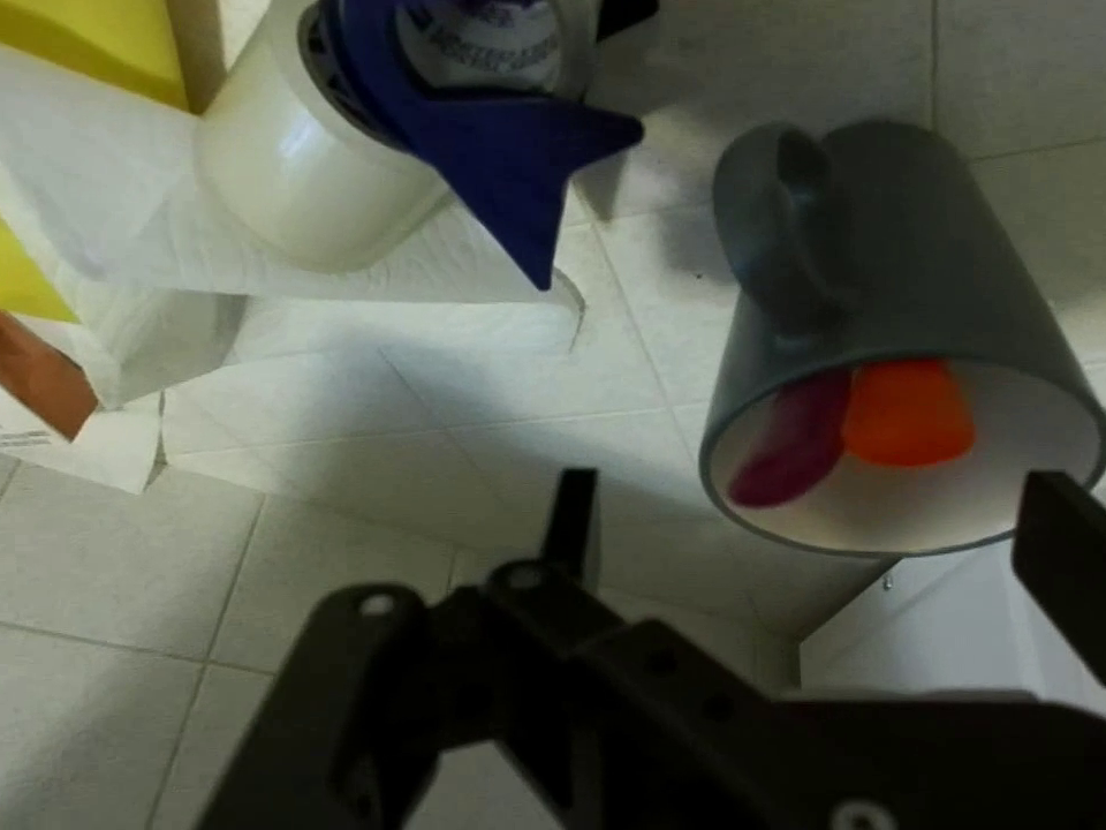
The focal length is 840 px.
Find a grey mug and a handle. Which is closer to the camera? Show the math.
Grey mug: pixel (930, 254), depth ≈ 18.9 cm
Handle: pixel (758, 231), depth ≈ 16.9 cm
Comparison: 16.9 < 18.9
Closer: handle
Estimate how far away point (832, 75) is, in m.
0.230
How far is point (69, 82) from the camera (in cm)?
19.8
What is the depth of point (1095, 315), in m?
0.301
